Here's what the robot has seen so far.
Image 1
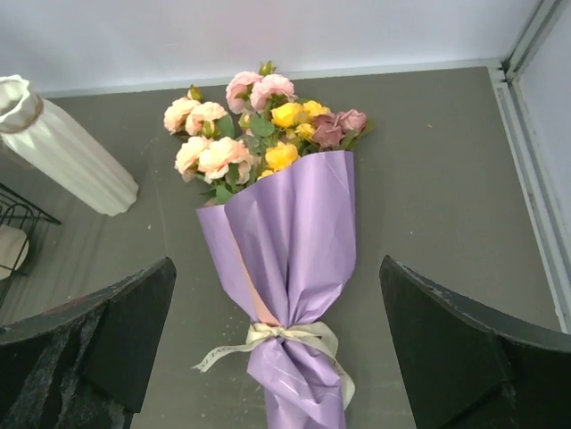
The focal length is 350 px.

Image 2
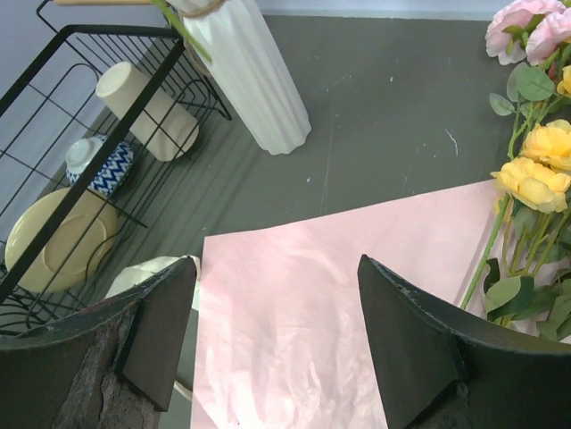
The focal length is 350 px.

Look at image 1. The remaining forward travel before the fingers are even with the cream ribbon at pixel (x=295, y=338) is 3.0 inches.
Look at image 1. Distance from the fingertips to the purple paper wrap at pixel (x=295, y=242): 10.9 inches.
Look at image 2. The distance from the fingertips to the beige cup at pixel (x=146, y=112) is 14.4 inches.
